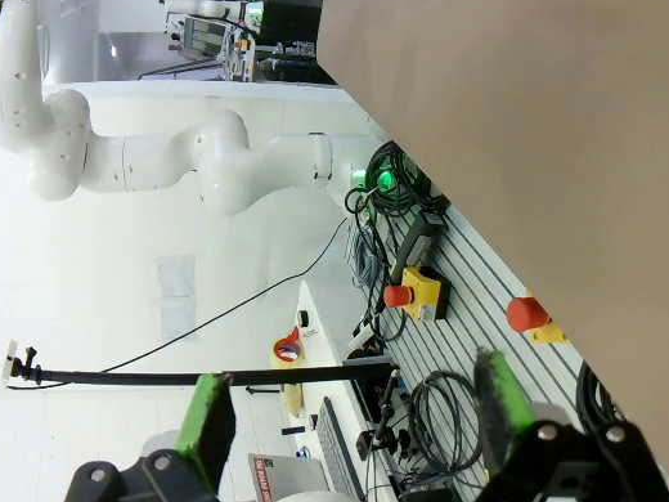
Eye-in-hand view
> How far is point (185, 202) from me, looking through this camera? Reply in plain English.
It's about 1.25 m away.
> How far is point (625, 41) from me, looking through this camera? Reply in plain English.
It's about 0.30 m away.
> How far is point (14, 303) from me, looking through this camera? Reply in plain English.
It's about 1.31 m away.
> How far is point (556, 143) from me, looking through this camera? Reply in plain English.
It's about 0.41 m away.
